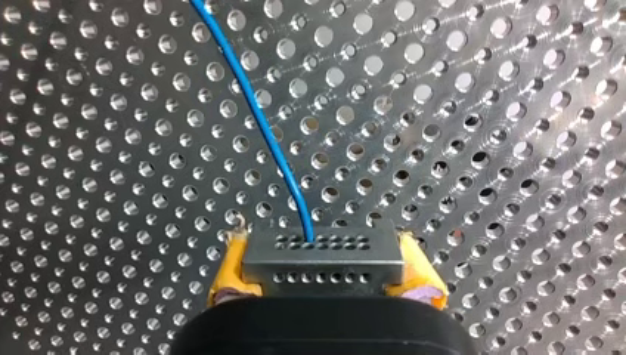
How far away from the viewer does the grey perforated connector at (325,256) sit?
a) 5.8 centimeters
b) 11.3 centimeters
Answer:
b)
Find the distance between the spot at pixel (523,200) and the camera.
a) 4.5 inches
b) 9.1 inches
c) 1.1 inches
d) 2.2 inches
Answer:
b)
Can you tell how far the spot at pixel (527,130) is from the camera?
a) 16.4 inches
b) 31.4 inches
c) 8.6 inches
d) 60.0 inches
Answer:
c)
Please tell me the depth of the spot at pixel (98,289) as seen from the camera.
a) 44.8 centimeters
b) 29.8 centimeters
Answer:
b)
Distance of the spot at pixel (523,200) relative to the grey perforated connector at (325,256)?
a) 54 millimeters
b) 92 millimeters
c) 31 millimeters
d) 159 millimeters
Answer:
d)
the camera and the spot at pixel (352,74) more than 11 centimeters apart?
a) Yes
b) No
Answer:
a)
